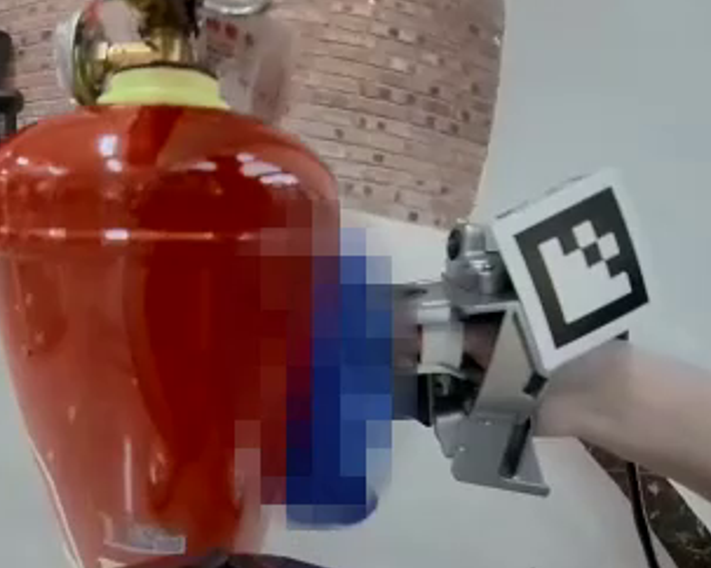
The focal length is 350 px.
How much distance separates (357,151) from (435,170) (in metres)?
0.315

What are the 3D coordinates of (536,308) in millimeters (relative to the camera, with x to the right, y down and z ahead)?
(74, 7, 151)

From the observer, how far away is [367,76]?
1321 mm

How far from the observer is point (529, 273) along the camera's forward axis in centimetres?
15.1

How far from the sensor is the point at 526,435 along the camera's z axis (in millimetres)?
194

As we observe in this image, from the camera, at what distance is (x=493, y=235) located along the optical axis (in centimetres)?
15.5

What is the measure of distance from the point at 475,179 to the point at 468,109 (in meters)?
0.272

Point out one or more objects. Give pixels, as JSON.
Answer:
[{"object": "cloth", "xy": [348, 386]}, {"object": "extinguisher", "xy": [158, 315]}]

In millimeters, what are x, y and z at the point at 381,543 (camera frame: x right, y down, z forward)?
(58, 333, 404)

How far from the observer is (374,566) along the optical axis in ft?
1.198

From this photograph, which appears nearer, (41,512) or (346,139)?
(41,512)

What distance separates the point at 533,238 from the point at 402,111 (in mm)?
1391

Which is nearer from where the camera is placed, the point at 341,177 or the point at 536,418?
the point at 536,418

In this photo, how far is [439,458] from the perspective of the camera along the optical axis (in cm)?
62.3

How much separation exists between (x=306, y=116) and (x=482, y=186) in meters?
0.737

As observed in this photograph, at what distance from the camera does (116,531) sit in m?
0.086

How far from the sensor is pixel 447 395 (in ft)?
0.678

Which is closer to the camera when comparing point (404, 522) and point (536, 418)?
point (536, 418)
